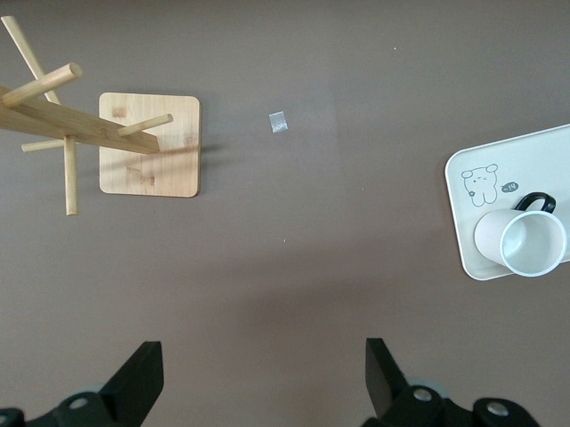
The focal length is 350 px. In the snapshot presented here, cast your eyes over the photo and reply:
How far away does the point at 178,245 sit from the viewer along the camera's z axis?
571 mm

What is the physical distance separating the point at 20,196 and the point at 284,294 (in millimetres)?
467

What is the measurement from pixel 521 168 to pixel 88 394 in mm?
643

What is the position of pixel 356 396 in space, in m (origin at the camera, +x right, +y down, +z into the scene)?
(0.119, 0.309, 0.591)

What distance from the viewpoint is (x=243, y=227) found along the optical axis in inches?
22.34

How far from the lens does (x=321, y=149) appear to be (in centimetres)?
55.5

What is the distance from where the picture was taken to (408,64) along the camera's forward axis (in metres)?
0.54

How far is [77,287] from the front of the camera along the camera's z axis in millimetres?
579

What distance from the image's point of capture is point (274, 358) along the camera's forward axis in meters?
0.59

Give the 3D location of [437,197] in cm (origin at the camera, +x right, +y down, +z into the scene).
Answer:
(24.5, -3.2, 56.1)

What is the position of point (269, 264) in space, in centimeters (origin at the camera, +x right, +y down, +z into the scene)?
(-3.0, 7.8, 57.3)

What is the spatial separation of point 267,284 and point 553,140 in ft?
1.70

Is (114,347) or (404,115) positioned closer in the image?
(404,115)

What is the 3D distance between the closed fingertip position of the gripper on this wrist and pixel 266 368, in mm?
469

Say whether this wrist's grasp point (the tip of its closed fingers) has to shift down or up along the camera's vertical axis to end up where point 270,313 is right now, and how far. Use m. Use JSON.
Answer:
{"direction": "down", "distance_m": 0.100}

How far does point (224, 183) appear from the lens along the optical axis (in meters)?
0.56

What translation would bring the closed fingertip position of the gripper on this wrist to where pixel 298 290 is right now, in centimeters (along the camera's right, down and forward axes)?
(2.9, 6.0, 41.2)

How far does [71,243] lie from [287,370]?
1.385 feet

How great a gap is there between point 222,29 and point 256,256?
0.36m

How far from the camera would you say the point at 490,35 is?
1.760 ft

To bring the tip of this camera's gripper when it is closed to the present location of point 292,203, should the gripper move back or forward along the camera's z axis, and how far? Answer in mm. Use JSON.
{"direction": "forward", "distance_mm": 399}

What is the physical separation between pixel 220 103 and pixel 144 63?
0.14 m

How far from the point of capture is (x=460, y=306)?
1.892ft
